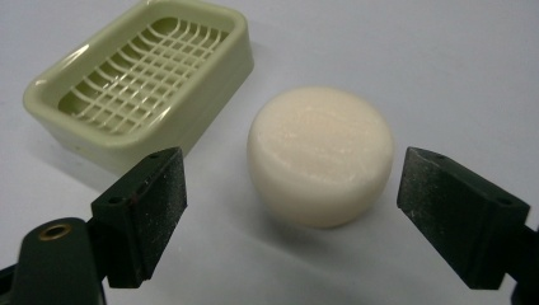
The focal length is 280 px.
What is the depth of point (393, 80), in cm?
18.7
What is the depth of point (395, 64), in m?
0.20
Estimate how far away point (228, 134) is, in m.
0.17
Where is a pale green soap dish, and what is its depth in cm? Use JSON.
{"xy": [127, 99], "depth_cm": 16.1}
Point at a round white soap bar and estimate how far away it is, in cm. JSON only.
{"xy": [320, 142], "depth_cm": 11.7}
